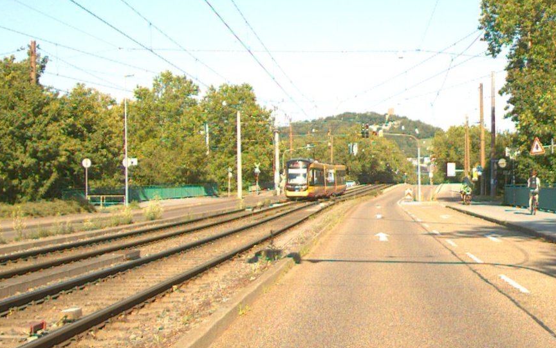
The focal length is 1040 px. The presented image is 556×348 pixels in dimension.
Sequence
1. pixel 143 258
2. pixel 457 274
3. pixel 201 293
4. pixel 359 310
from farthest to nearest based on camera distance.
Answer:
1. pixel 143 258
2. pixel 457 274
3. pixel 201 293
4. pixel 359 310

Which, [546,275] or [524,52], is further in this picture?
[524,52]

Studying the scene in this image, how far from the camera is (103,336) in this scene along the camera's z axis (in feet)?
36.5

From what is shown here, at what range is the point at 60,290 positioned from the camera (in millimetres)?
15473

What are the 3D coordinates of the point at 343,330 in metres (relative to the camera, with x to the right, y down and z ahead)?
(0.69, 1.58, 11.01)

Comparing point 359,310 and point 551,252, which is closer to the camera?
point 359,310

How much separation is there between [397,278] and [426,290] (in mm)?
2168

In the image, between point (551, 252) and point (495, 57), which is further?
point (495, 57)

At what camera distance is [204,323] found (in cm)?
1079

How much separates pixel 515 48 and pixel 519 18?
7.99 feet

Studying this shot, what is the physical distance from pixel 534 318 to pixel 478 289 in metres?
3.53

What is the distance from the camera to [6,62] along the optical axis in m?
75.7

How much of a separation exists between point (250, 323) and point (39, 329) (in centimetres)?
221

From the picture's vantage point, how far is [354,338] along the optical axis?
34.0 ft

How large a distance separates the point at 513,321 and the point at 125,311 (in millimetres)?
4638

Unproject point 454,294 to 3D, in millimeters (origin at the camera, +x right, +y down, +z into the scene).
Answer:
(2510, 1651, 14711)

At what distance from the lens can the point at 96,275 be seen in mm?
17352

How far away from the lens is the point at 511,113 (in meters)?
68.6

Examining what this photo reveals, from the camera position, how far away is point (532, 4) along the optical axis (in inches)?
2700

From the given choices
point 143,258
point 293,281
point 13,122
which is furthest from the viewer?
point 13,122

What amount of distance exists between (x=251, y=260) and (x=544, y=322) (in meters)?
9.88

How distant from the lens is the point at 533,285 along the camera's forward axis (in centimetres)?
1612

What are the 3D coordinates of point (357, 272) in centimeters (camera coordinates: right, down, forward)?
(142, 168, 1852)
